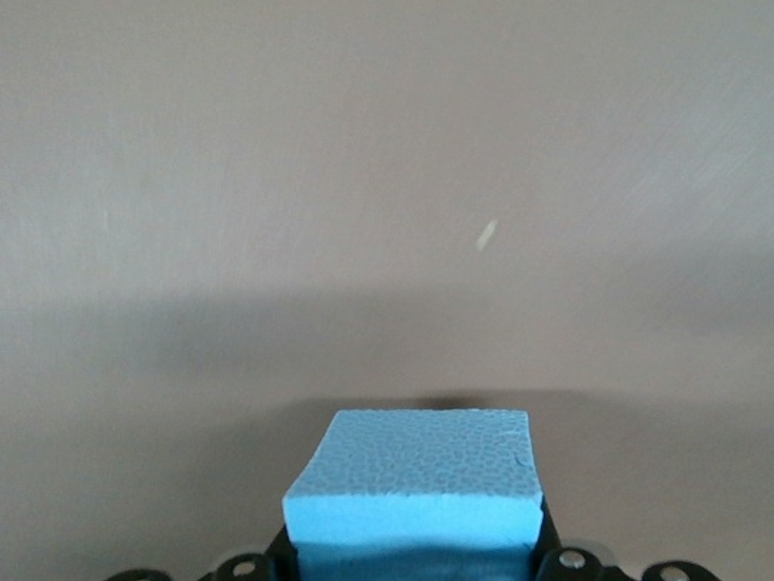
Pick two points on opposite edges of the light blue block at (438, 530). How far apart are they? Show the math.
Physical span ≈ 5.7 cm
Opposite edges: (288, 530), (538, 530)
Span in the image = 538 - 288 = 250 px
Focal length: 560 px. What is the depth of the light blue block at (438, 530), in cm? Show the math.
Depth = focal length · physical span / span in the image = 560 · 5.7 / 250 = 12.8 cm
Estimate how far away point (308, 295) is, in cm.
21.2
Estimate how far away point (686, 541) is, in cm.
21.3
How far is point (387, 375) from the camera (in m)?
0.214
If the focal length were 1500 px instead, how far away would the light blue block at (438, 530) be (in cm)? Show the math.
Depth = focal length · physical span / span in the image = 1500 · 5.7 / 250 = 34.2 cm
